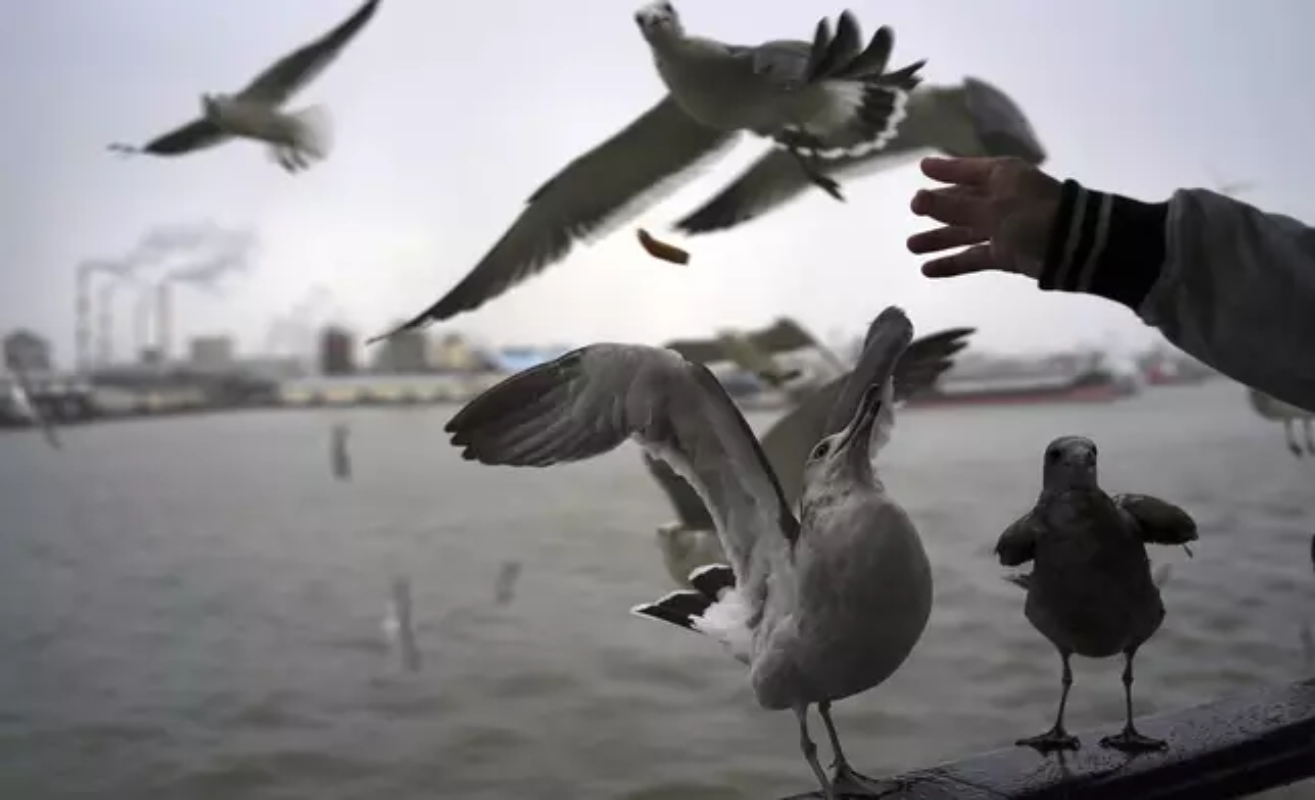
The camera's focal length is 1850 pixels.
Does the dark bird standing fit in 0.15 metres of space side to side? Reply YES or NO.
NO.
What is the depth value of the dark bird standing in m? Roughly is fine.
2.0 metres from the camera.
